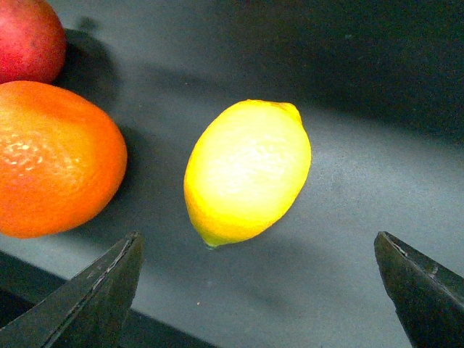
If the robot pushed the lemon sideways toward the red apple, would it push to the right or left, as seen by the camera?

left

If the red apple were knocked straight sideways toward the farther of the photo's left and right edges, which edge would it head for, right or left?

right

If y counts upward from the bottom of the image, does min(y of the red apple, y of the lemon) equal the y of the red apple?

no

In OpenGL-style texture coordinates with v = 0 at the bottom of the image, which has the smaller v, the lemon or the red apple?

the lemon

